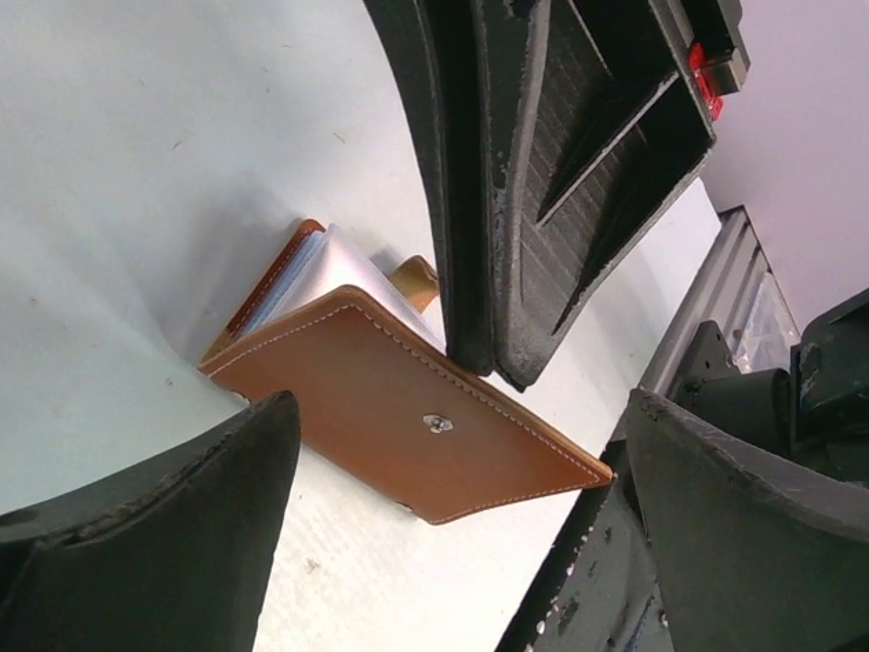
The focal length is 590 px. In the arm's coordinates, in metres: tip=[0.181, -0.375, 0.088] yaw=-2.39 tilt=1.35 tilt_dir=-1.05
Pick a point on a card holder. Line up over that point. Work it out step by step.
Card holder: pixel (414, 426)
Where the gripper would land: (402, 419)
Offset right in the image ≈ 0.008 m
Offset up in the image ≈ 0.000 m
Image right, in the arm's axes = (cos(yaw), sin(yaw)) = (cos(-2.39), sin(-2.39)) = (-0.731, -0.683)
Image up, in the arm's axes = (-sin(yaw), cos(yaw)) = (0.683, -0.731)
Move = offset right * image right + offset up * image up = 0.008 * (-0.731, -0.683) + 0.000 * (0.683, -0.731) = (-0.006, -0.005) m
Target = tip + move = (0.181, -0.375) + (-0.006, -0.005) = (0.175, -0.380) m
Distance to move = sqrt((-0.006)^2 + (-0.005)^2) = 0.008 m
Lined up before the move (within 0.02 m)? 0.008 < 0.02, so yes
